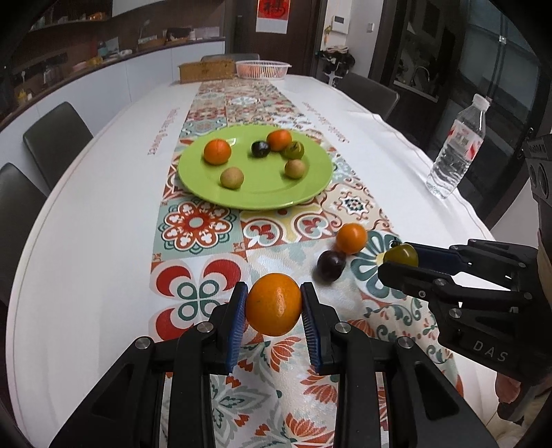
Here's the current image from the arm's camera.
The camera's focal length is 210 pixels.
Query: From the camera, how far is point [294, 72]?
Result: 186.7 centimeters
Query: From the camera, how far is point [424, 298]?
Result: 9.7 centimeters
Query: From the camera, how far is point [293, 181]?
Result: 27.4 centimeters
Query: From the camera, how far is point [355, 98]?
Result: 67.3 centimeters
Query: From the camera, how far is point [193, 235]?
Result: 21.4 centimeters
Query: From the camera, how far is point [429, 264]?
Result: 12.7 centimeters
